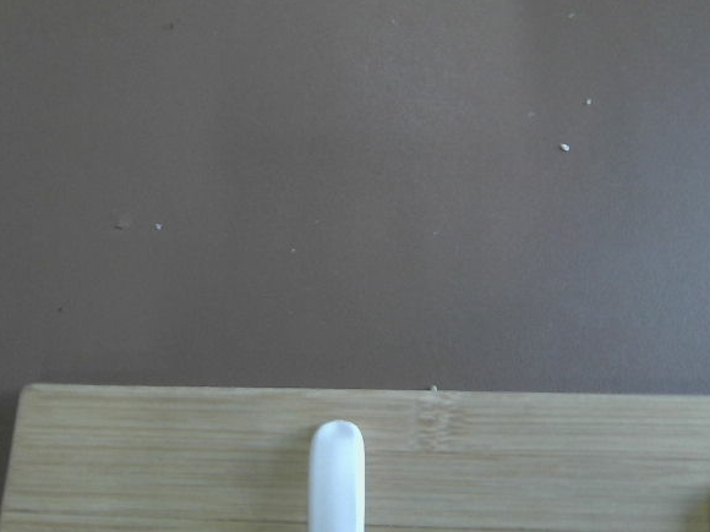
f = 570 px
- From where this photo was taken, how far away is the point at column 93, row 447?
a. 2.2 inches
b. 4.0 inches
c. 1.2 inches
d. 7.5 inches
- d.
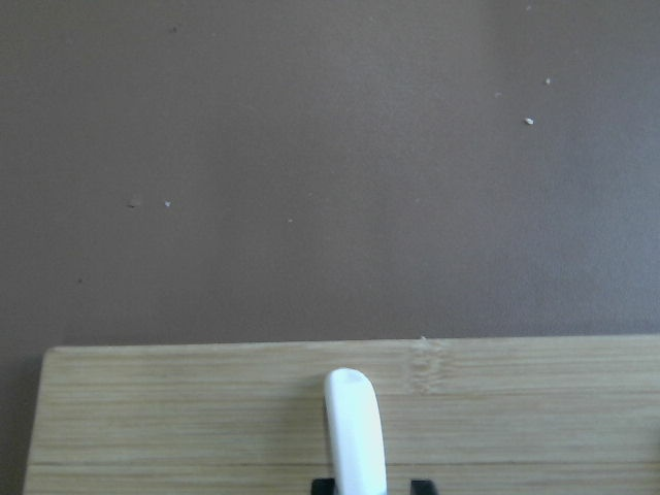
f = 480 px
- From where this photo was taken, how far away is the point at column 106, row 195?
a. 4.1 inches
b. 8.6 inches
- b.
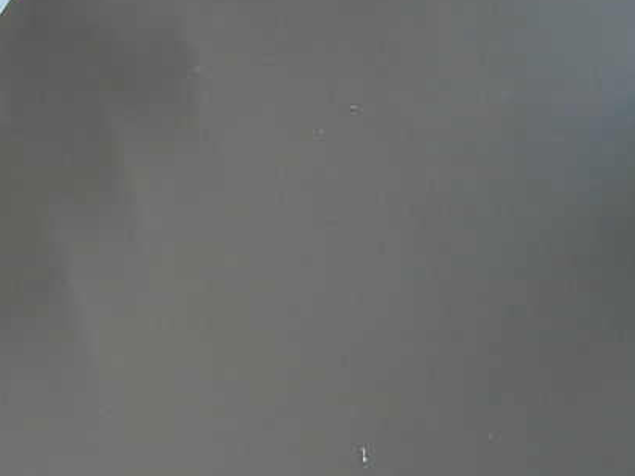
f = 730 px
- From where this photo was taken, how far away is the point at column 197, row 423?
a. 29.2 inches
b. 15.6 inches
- b.
